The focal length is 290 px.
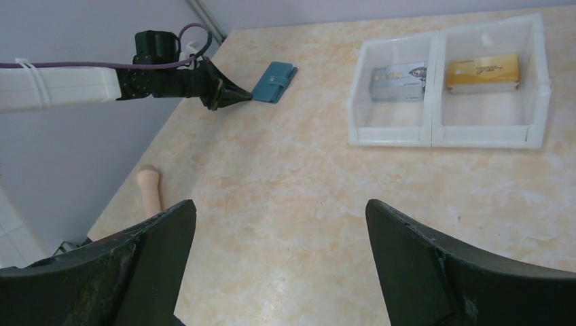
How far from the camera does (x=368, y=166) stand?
0.469 meters

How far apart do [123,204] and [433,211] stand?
0.664m

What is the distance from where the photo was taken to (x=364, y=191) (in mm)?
451

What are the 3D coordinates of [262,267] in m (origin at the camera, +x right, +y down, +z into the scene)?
(-0.040, 0.161, 0.458)

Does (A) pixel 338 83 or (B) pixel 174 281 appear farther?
(A) pixel 338 83

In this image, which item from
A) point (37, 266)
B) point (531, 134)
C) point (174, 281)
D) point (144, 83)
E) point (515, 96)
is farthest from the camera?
point (144, 83)

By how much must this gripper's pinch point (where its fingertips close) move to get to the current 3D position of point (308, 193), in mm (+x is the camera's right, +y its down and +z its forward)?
(38, 28, 343)

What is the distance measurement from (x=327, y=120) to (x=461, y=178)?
0.816 ft

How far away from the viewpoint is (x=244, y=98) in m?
0.664

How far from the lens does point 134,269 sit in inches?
3.46

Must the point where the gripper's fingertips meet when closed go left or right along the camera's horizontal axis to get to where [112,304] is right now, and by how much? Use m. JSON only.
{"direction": "left", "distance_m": 0.043}

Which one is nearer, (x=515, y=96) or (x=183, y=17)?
(x=515, y=96)

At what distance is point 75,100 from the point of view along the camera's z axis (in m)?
0.419

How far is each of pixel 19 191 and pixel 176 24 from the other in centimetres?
57.0

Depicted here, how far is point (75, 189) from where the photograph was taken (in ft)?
2.346

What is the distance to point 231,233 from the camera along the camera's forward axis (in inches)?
20.41

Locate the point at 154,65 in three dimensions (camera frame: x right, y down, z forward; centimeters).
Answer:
(-23.5, -17.5, 51.3)

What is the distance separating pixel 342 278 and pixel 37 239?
1.412 ft

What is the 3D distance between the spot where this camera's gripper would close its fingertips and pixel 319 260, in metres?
0.305

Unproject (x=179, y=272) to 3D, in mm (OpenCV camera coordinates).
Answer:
(-47, 46, 126)

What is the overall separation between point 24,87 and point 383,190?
505mm

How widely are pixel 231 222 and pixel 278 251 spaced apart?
115 mm

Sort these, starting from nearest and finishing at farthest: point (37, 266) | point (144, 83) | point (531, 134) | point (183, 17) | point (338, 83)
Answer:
point (37, 266) → point (531, 134) → point (144, 83) → point (338, 83) → point (183, 17)

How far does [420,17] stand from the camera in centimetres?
59.1

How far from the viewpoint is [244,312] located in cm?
43.4

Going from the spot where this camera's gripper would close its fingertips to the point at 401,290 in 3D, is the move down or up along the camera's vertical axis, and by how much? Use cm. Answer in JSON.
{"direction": "down", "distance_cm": 2.5}

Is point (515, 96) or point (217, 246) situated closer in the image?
point (515, 96)
